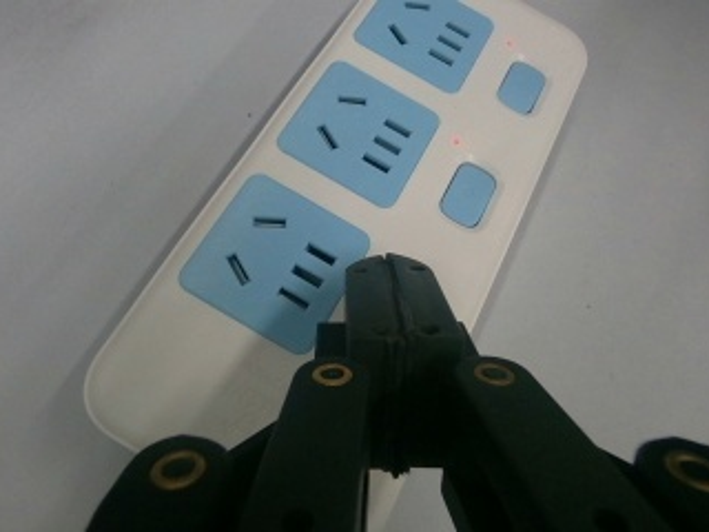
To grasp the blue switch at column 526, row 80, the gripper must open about 1.1 cm.
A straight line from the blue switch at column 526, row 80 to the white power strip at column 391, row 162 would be 5.3 cm long.
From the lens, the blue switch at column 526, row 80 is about 14.3 cm away.
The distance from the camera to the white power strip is 12.7 cm.
